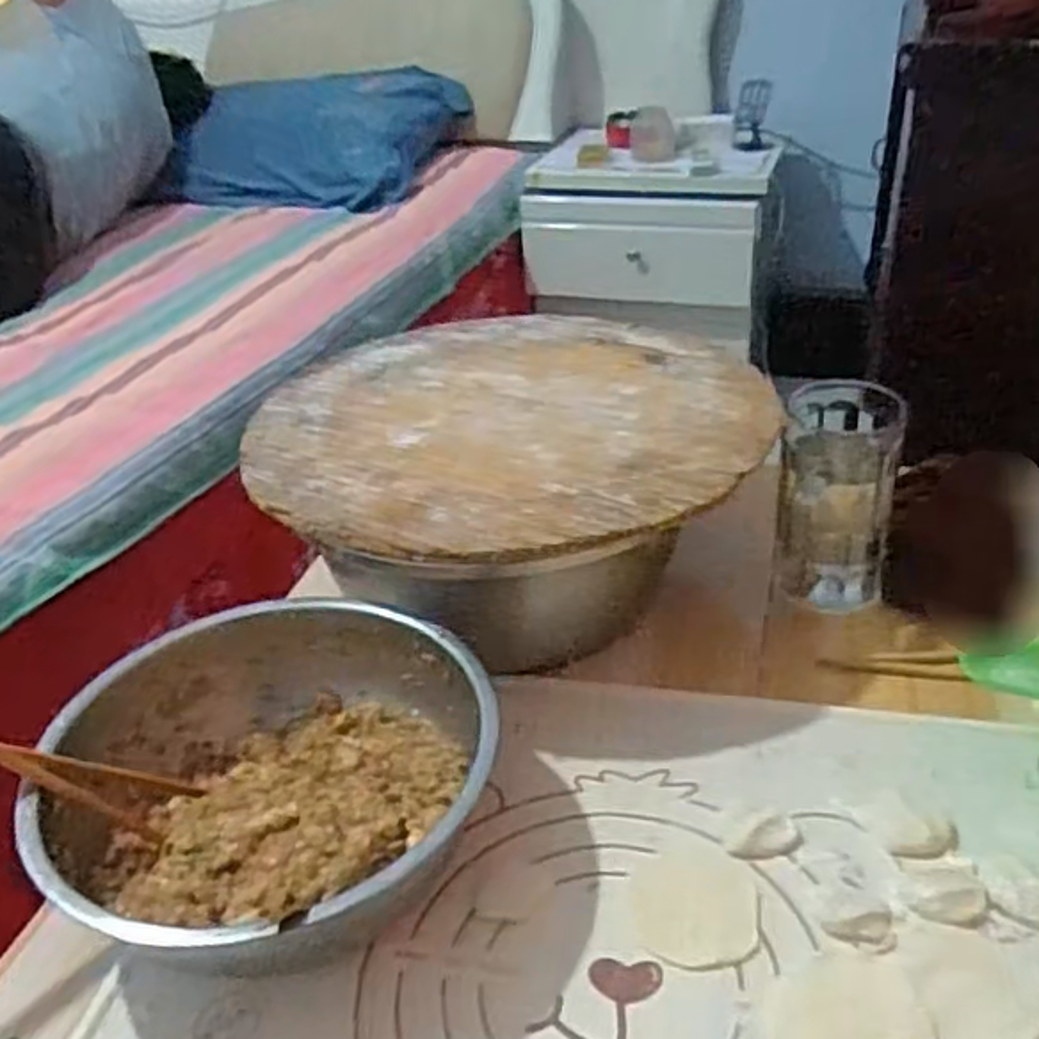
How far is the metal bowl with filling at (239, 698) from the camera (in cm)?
53.5
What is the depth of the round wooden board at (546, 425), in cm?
69.0
